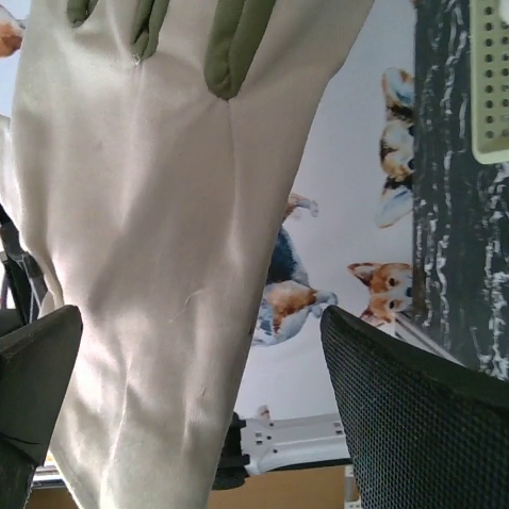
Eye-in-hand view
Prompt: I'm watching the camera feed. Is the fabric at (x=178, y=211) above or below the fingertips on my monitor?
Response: above

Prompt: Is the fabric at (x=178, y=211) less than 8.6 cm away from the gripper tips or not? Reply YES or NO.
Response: YES

